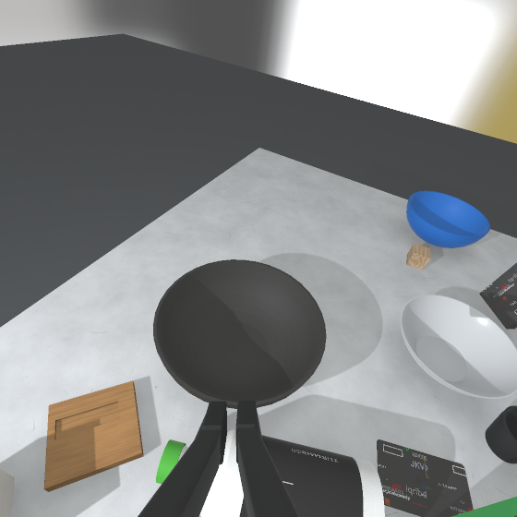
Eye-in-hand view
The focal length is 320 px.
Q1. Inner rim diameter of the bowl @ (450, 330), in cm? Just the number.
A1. 13.4

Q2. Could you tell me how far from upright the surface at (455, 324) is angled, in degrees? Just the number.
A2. 45

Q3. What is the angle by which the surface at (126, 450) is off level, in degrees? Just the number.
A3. 0

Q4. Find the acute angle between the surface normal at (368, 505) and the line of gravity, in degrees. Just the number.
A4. 6

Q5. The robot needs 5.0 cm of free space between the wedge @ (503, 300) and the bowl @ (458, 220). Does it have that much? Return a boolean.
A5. true

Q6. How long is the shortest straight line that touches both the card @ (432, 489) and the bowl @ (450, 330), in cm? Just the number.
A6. 6.5

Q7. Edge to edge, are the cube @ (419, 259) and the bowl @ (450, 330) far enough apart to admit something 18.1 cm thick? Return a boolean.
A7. false

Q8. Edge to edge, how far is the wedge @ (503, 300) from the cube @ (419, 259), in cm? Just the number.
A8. 8.7

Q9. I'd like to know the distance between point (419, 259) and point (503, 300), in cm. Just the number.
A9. 12.4

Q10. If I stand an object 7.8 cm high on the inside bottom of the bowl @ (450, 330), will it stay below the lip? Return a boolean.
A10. false

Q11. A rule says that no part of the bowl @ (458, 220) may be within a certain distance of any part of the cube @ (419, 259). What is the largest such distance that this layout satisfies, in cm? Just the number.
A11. 2.6

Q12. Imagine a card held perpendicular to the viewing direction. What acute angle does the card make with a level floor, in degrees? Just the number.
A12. 47

